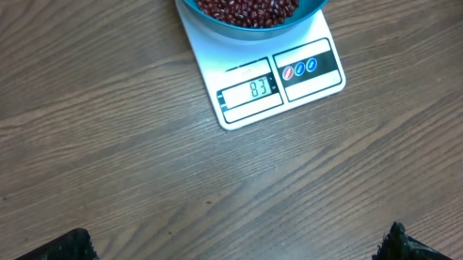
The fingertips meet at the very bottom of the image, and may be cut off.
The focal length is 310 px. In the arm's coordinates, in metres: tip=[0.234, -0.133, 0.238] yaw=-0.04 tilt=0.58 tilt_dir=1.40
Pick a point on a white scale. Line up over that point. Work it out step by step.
White scale: pixel (272, 74)
Where the gripper would land: (222, 195)
Gap right in the picture ~ 0.052 m
Gap up in the picture ~ 0.134 m
Picture right, in the arm's axes = (cos(yaw), sin(yaw)) = (cos(-0.04), sin(-0.04)) = (0.999, -0.040)
Picture up, in the arm's axes = (-sin(yaw), cos(yaw)) = (0.040, 0.999)
Move = gap right * picture right + gap up * picture up = 0.052 * (0.999, -0.040) + 0.134 * (0.040, 0.999) = (0.057, 0.132) m
New position = tip + move = (0.234, -0.133) + (0.057, 0.132) = (0.291, -0.001) m
Length of the move = sqrt(0.057**2 + 0.132**2) = 0.144 m
Lined up before moving (within 0.02 m)? 0.144 >= 0.02, so no
